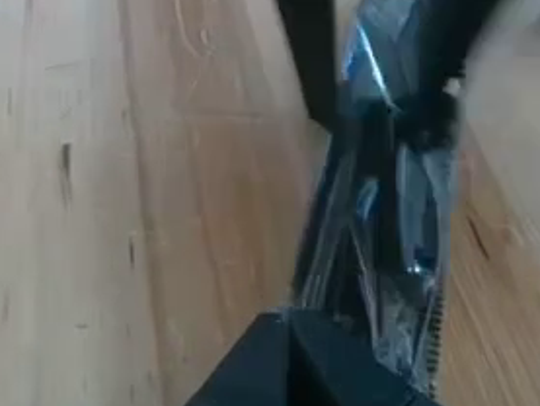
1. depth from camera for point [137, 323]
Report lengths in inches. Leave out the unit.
3.5
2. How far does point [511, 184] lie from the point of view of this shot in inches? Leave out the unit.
4.3
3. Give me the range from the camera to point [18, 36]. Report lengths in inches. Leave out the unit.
4.7
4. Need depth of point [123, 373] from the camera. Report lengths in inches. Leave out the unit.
3.4
